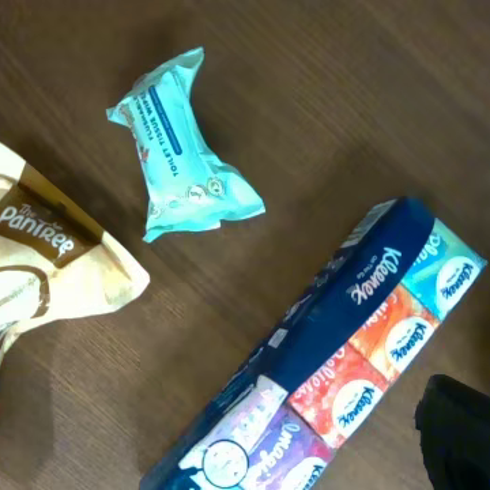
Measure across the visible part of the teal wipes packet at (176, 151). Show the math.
Physical size ≈ 11.1 cm
Endpoints: (146, 74), (207, 230)
Size in the image = √((207 - 146)² + (230 - 74)²) = 168 px
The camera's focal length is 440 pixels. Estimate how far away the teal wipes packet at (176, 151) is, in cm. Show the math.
Distance from the camera = focal length × physical size / size in the image = 440 × 11.1 / 168 = 29.1 cm
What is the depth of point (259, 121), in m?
0.34
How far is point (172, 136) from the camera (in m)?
0.28
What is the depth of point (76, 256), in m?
0.28
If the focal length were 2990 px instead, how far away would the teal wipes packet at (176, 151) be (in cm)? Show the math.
Distance from the camera = focal length × physical size / size in the image = 2990 × 11.1 / 168 = 197.6 cm
